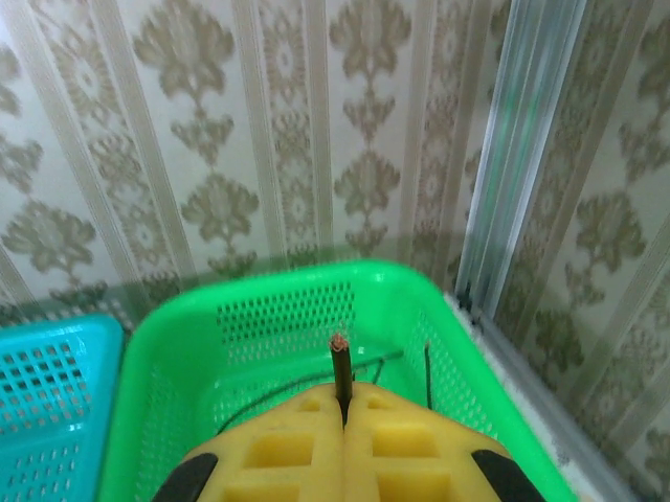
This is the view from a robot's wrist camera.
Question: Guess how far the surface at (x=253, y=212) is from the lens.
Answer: Approx. 383 millimeters.

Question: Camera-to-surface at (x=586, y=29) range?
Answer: Approx. 318 millimeters.

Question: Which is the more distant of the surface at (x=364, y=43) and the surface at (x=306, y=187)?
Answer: The surface at (x=306, y=187).

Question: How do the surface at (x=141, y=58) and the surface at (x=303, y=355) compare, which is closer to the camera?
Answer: The surface at (x=141, y=58).

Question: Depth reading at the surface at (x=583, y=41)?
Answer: Approx. 323 millimeters.

